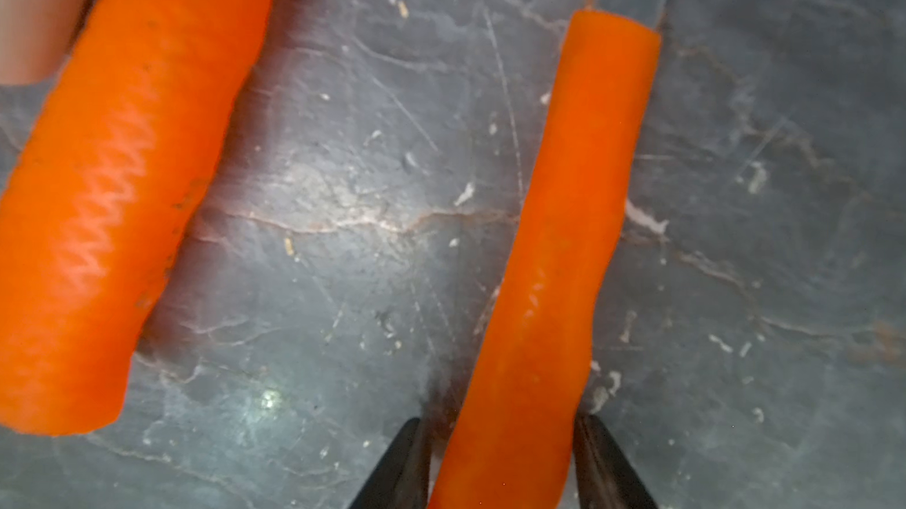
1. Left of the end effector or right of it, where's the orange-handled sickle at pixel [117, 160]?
left
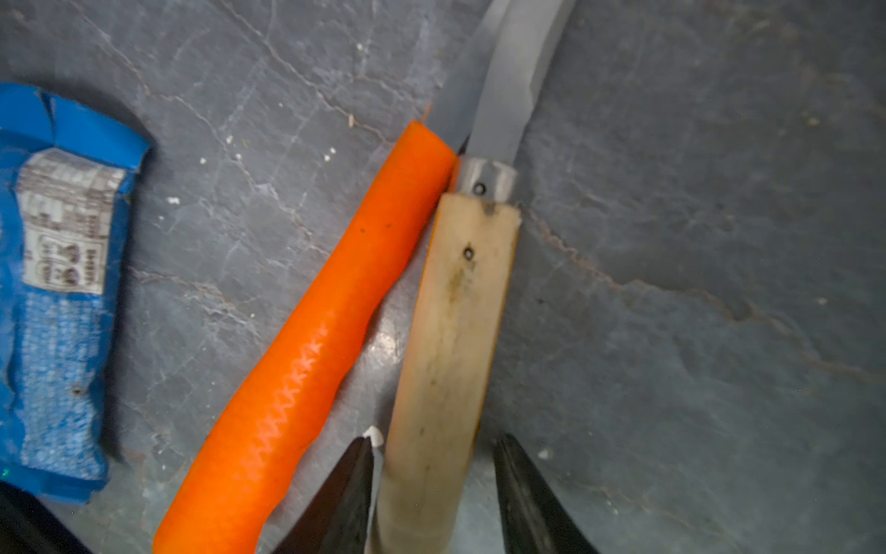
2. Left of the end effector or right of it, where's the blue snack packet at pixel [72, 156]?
left
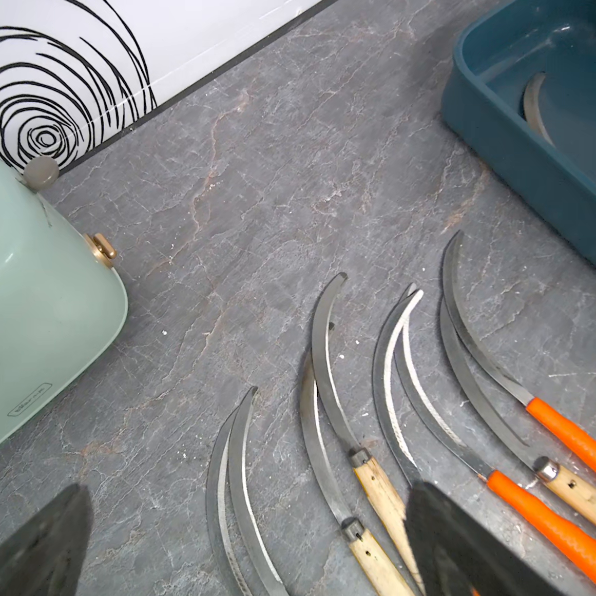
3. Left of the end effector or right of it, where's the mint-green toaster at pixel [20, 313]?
left
